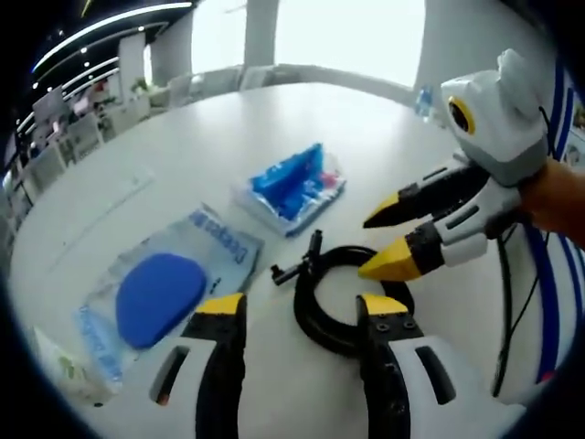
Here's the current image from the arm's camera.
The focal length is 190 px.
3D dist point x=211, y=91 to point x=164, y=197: 2.189 m.
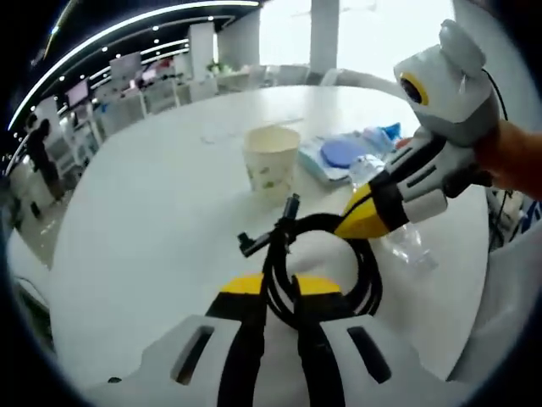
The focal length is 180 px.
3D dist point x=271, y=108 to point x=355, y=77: 2.366 m.
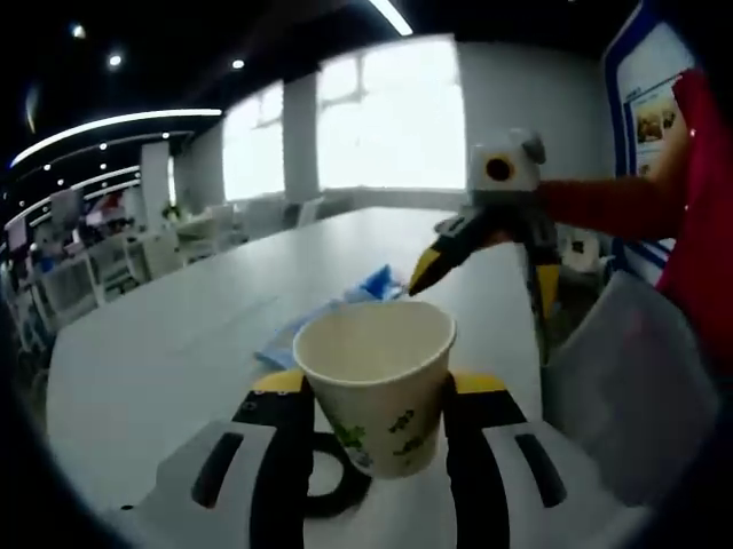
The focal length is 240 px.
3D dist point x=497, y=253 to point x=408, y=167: 1.821 m.
